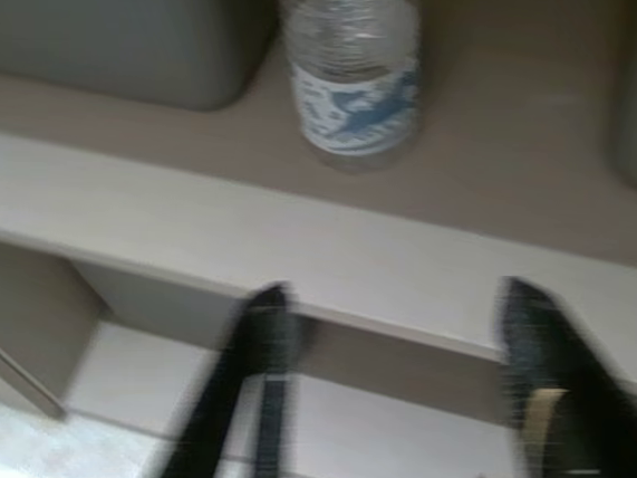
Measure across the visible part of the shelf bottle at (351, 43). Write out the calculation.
Actual size ≈ 6.9 cm
Edges: (283, 43), (420, 43)
Size in pixels = 420 - 283 = 137 px
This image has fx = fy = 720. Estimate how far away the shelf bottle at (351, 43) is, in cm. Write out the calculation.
Distance = focal length × actual size / size in pixels = 720 × 6.9 / 137 = 36.3 cm
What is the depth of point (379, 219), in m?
0.41
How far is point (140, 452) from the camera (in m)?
0.81
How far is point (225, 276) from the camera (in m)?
0.40
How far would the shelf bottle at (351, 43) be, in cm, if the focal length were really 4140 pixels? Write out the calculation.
Distance = focal length × actual size / size in pixels = 4140 × 6.9 / 137 = 208.5 cm
